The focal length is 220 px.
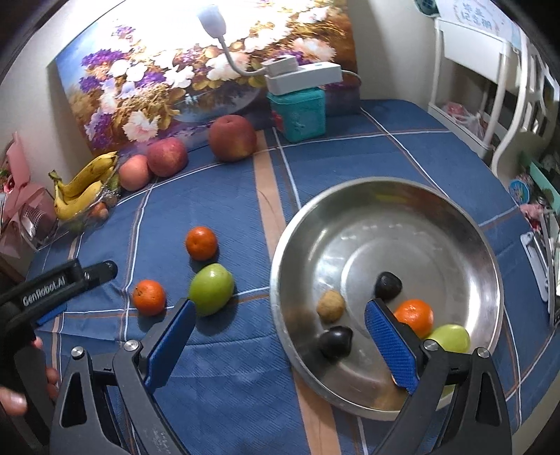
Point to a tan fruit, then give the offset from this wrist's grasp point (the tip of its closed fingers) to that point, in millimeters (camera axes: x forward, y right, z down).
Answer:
[330, 305], offset (35, 40, 16)

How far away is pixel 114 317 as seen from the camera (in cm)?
20.5

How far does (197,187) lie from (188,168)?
0.241 ft

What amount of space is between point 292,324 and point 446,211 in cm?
20.5

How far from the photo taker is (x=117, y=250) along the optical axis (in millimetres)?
266

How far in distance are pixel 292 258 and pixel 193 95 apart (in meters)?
0.344

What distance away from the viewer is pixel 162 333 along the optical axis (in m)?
0.076

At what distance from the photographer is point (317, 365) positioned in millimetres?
143

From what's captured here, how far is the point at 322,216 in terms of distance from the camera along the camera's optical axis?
213mm

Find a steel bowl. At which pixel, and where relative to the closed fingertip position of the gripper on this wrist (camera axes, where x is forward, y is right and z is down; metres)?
(413,196), offset (0.076, 0.151, -0.087)

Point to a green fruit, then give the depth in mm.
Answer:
(452, 338), 114 mm

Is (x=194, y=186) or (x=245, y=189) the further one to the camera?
(x=194, y=186)

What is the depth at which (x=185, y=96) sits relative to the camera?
299 millimetres

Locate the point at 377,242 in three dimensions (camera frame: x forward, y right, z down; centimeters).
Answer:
(21.0, 10.3, 0.2)

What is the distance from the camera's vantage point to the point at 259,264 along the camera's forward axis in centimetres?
21.6

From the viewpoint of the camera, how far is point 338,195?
214 mm

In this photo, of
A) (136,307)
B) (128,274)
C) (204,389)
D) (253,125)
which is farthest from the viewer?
(253,125)

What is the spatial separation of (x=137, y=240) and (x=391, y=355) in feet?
1.070

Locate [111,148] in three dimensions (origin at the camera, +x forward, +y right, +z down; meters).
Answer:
(0.324, -0.361, -0.199)

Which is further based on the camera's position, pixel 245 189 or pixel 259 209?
pixel 245 189
